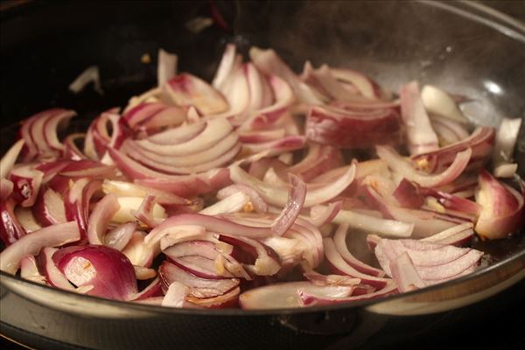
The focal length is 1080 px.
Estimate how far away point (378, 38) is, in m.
0.610
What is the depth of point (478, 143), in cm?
53.5
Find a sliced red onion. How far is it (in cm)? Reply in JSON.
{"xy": [281, 196], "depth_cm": 51.0}
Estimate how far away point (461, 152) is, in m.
0.529
